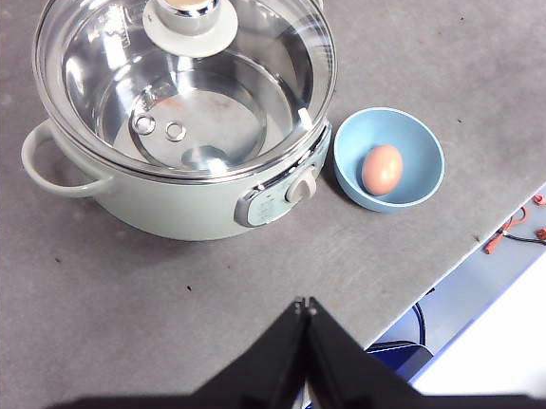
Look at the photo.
Side to side, the width of the egg is about 4 centimetres.
The vector from the lid at pixel x=206, y=88 to the egg at pixel x=384, y=162 has a length of 21 centimetres.
